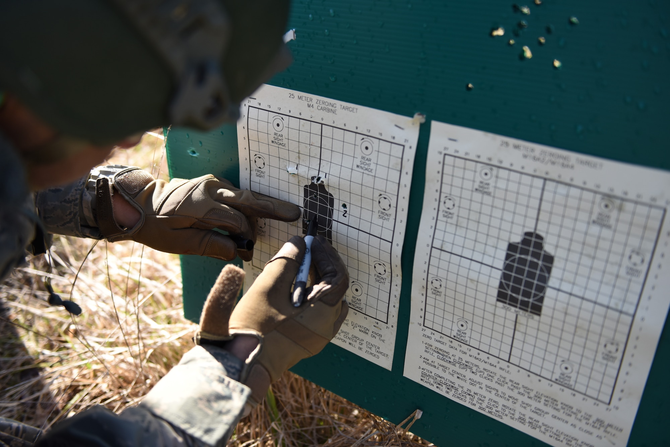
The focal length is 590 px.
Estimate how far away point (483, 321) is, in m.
0.491
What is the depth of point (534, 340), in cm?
47.0
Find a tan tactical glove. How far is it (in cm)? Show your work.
Location: (187, 213)
Endpoints: (95, 203), (296, 219)
Size in pixels = √((296 − 95)² + (219 − 203)²) = 202 px
Physical size ≈ 20.0 cm
Depth = focal length × physical size ÷ size in pixels = 590 × 20.0 ÷ 202 = 58.4 cm
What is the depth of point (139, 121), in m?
0.369
